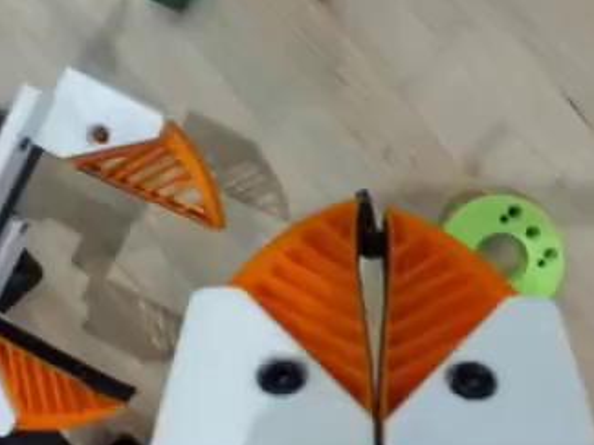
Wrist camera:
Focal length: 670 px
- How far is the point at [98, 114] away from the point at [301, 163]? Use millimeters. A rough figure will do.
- My estimate is 194 mm.
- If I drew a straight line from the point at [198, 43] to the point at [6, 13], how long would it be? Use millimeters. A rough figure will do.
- Approximately 147 mm.
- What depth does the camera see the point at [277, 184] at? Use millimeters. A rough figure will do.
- The depth is 495 mm.
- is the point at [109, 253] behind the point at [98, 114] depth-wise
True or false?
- True.
